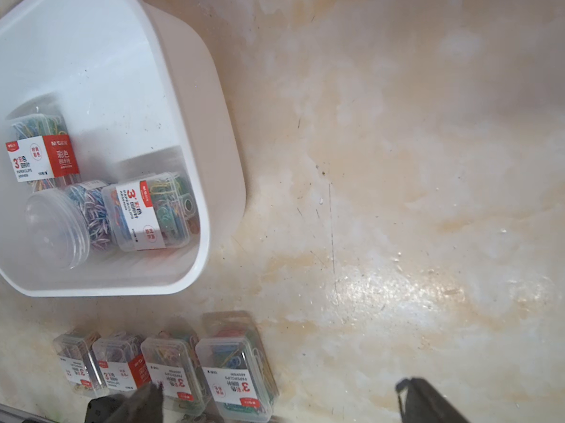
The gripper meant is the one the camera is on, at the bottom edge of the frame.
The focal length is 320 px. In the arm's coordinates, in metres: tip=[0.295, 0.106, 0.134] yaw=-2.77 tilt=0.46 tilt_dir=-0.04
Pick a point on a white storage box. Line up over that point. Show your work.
White storage box: pixel (84, 48)
Where the gripper would land: (362, 257)
Error right in the picture ~ -0.196 m
Error up in the picture ~ 0.125 m
Picture right, in the arm's axes = (cos(yaw), sin(yaw)) = (cos(-2.77), sin(-2.77)) = (-0.932, -0.363)
Picture up, in the arm's axes = (-sin(yaw), cos(yaw)) = (0.363, -0.932)
Move = error right * picture right + error up * picture up = -0.196 * (-0.932, -0.363) + 0.125 * (0.363, -0.932) = (0.228, -0.045) m
Goal = tip + move = (0.295, 0.106) + (0.228, -0.045) = (0.523, 0.061) m
Distance to move = sqrt(0.228**2 + (-0.045)**2) = 0.232 m
Lined up before moving (within 0.02 m)? 0.232 >= 0.02, so no
